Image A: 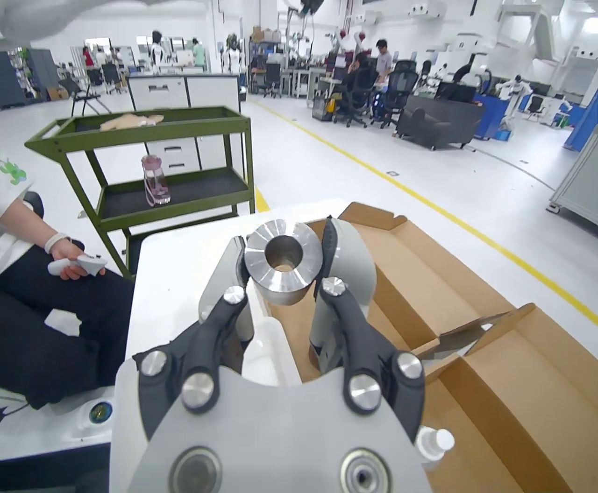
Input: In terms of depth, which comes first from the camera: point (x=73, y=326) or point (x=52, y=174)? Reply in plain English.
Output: Point (x=73, y=326), it seems.
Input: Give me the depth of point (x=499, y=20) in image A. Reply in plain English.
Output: 11.2 feet, roughly.
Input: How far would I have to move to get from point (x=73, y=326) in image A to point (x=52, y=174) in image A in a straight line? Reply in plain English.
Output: About 7.7 feet.
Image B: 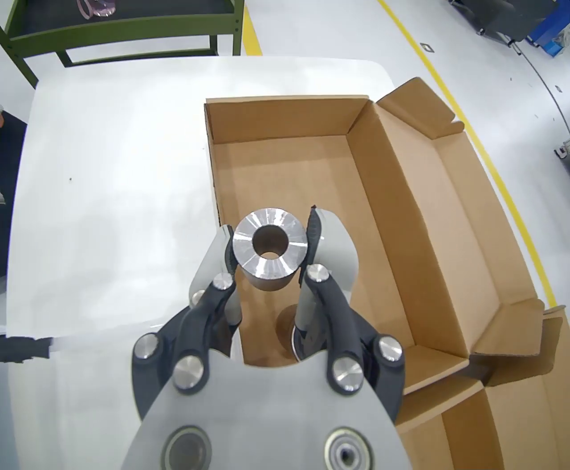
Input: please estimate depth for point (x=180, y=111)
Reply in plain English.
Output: Approximately 1.0 feet.
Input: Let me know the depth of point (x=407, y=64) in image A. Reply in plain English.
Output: 11.0 feet, roughly.
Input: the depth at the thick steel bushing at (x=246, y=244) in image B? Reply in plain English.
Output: It's 0.4 feet away.
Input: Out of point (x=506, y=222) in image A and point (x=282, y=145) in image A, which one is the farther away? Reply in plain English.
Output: The farther one is point (x=282, y=145) in image A.
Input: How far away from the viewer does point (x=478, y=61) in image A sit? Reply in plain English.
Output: I'd estimate 7.7 feet.
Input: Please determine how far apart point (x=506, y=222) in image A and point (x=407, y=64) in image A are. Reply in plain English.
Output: ~10.2 feet
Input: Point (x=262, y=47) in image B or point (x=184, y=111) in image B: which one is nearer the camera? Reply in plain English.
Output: Point (x=184, y=111) in image B is closer to the camera.
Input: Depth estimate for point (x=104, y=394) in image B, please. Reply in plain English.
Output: The camera is 0.6 feet from point (x=104, y=394) in image B.
